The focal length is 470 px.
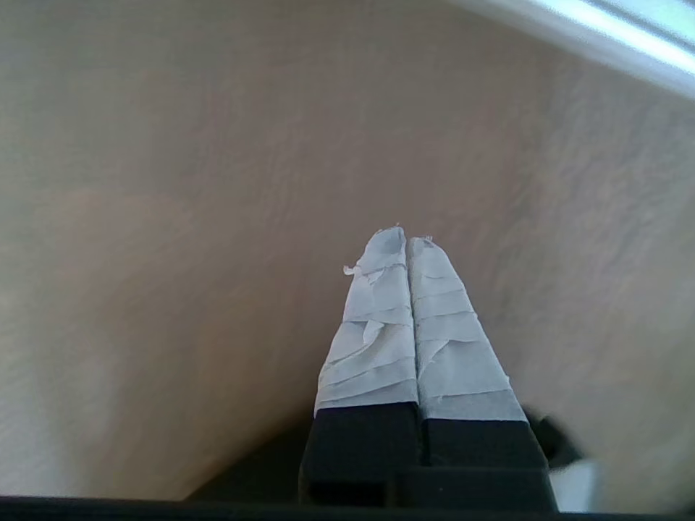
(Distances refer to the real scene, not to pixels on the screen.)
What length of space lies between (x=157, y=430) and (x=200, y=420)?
0.047m

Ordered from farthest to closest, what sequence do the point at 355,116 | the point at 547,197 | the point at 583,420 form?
1. the point at 583,420
2. the point at 547,197
3. the point at 355,116

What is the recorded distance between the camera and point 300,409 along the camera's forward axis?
2.012 ft

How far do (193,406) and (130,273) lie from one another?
0.178 metres

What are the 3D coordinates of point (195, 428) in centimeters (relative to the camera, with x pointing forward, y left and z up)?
(54.9, 17.6, -19.5)

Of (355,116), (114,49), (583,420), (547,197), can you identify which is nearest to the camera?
(114,49)

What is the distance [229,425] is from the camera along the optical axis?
56.9 centimetres

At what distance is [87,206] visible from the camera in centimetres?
41.2

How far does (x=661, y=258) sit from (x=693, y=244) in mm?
98

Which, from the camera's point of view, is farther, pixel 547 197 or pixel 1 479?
pixel 547 197

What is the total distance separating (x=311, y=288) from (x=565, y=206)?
41.6 cm

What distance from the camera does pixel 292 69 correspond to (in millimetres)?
448

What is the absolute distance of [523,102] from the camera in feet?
1.943

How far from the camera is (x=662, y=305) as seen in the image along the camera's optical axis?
3.200 feet

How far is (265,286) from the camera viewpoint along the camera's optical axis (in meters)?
0.521

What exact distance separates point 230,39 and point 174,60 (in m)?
0.051

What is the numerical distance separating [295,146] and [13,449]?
0.403 metres

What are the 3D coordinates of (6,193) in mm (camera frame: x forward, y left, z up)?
(382, 272, 53)

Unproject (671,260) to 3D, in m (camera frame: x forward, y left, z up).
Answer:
(0.924, -0.642, -0.001)

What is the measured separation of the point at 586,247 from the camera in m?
0.770

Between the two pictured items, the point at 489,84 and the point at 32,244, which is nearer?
the point at 32,244

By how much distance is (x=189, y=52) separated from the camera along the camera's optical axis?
1.326 feet

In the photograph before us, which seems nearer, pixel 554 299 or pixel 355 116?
pixel 355 116
